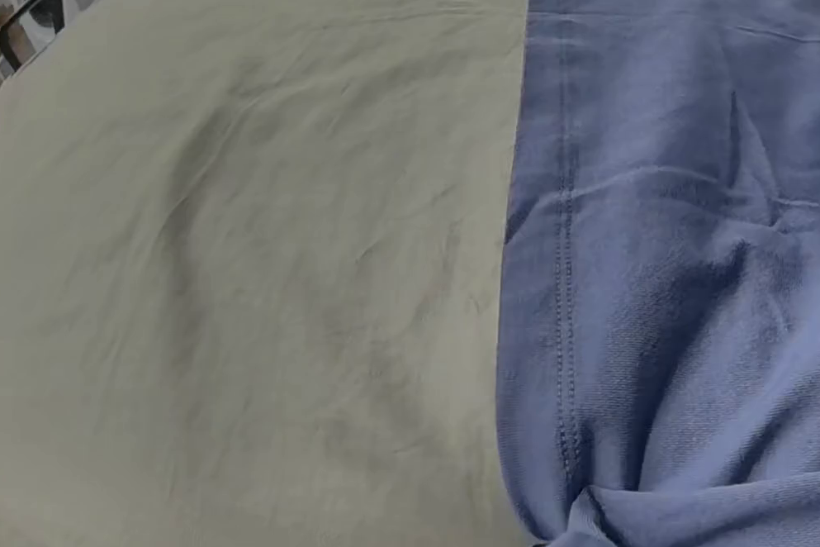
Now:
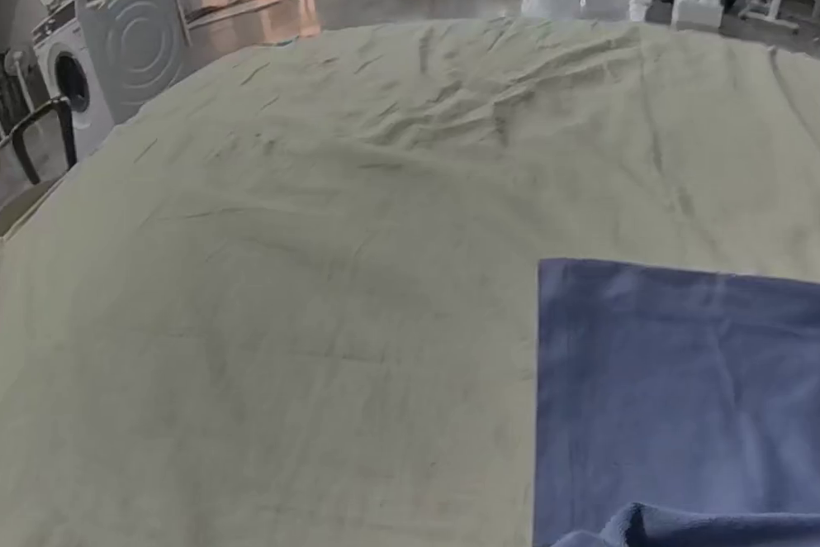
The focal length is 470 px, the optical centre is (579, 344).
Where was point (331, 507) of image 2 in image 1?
[369, 20]
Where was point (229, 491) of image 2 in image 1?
[280, 37]
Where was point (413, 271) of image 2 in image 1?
out of view
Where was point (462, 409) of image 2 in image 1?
out of view
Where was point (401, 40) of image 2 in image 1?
out of view
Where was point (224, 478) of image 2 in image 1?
[275, 35]
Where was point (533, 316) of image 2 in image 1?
out of view
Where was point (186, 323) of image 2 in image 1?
out of view
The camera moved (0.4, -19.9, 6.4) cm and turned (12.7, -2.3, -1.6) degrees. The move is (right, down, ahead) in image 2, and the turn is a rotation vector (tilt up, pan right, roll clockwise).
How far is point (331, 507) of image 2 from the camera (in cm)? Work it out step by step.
Same point in image 1: (369, 20)
Lens distortion: too large to triangulate
Depth ≈ 17.4 cm
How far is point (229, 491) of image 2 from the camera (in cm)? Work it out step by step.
Same point in image 1: (280, 37)
Lens distortion: too large to triangulate
Depth ≈ 17.2 cm
